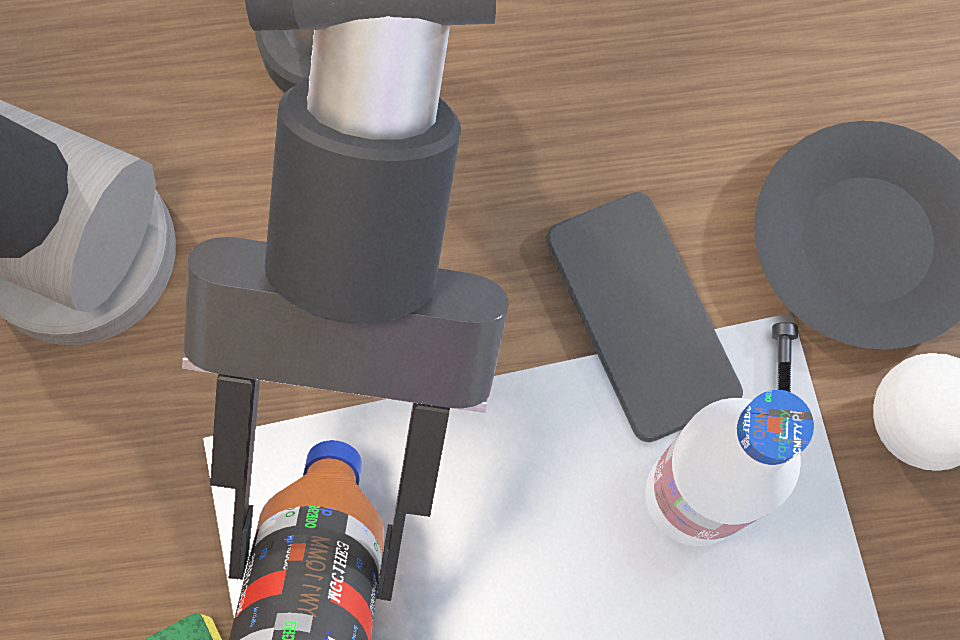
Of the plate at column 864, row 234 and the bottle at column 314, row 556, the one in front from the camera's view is the bottle.
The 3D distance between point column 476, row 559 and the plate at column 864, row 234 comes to 307 mm.
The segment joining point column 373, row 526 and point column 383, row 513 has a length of 128 mm.
